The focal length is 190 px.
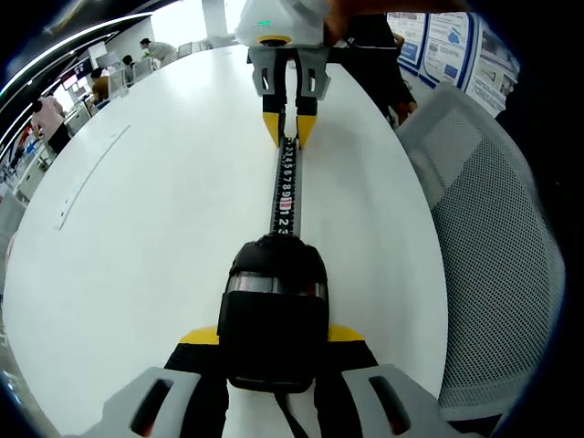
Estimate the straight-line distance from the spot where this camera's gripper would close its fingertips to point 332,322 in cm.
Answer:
4.6

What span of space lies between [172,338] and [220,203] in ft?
0.45

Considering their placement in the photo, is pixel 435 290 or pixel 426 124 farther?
pixel 426 124

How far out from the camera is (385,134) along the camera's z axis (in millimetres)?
266

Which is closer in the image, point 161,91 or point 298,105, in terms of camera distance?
point 298,105

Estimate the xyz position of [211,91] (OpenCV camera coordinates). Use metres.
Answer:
(-0.168, -0.342, 0.363)

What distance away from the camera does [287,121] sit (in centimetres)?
26.8

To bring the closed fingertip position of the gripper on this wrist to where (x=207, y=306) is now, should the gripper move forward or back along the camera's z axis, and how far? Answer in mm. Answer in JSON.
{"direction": "forward", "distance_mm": 27}

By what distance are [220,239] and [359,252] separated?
0.422 ft

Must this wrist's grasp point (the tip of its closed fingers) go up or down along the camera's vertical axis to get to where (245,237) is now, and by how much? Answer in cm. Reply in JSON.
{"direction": "up", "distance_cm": 5.2}

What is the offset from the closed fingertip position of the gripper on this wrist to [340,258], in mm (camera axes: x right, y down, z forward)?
(50, -34, 48)

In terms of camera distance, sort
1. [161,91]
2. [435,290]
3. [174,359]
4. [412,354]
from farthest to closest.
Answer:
[161,91] > [435,290] > [412,354] > [174,359]

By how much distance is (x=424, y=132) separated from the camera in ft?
0.77

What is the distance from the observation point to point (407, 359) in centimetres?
11.5

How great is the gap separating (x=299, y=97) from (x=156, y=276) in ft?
0.78

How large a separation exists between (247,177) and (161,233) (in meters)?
0.11

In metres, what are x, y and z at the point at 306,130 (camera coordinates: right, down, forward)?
(0.031, -0.117, 0.204)

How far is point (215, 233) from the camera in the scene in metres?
0.17

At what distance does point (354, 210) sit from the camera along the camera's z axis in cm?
18.8

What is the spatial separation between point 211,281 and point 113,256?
134 mm

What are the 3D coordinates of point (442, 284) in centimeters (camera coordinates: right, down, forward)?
(17.3, 5.7, 14.6)

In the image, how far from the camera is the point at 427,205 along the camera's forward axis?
0.19 meters

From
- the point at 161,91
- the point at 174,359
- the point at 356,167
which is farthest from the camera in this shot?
the point at 161,91

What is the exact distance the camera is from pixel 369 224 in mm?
180

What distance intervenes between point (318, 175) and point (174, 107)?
1.264 ft

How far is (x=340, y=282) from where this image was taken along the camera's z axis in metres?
0.15

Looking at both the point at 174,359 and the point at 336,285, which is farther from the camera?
the point at 336,285
